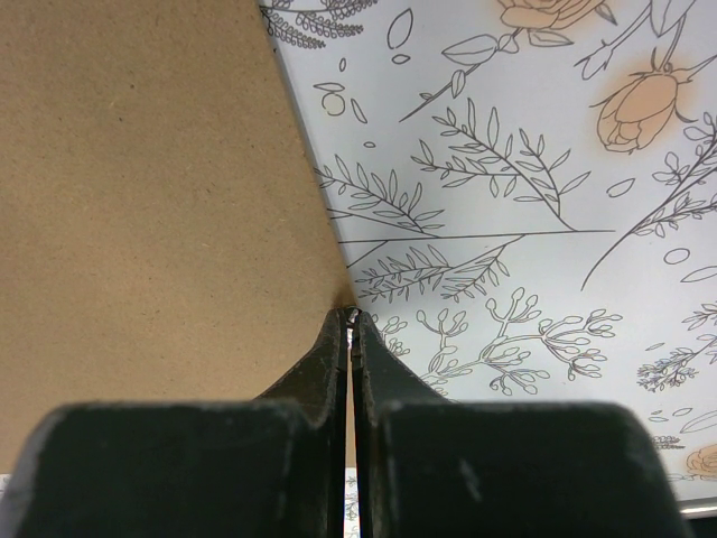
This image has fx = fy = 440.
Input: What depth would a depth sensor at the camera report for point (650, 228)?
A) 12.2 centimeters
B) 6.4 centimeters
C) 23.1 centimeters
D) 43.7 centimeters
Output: A
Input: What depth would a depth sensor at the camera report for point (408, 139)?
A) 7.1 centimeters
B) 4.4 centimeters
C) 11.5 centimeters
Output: C
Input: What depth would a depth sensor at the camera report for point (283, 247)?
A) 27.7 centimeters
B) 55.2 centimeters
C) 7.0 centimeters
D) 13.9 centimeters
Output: D
